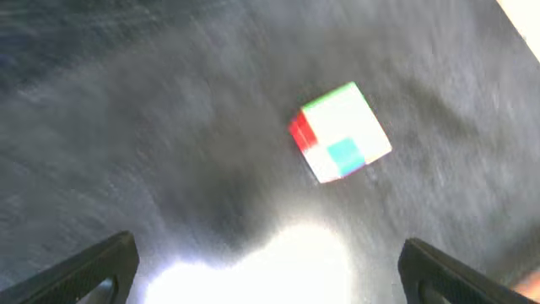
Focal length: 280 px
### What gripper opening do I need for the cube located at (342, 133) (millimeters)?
68 millimeters.

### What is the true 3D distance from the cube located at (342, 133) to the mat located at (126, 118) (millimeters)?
185 millimeters.

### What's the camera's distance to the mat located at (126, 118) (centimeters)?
24.2 centimeters.

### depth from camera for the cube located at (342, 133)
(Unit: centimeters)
21.2 centimeters.

